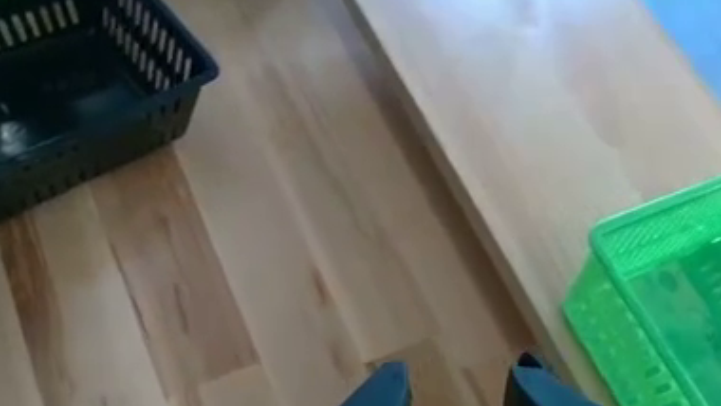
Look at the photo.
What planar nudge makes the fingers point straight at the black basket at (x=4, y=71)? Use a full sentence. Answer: Pointing the fingers straight at the black basket at (x=4, y=71) calls for a shift of 22 centimetres left and 5 centimetres up.
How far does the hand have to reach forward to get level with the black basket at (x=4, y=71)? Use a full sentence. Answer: Only counting the approach direction, the black basket at (x=4, y=71) is forward of the fingertip plane by 24 centimetres.
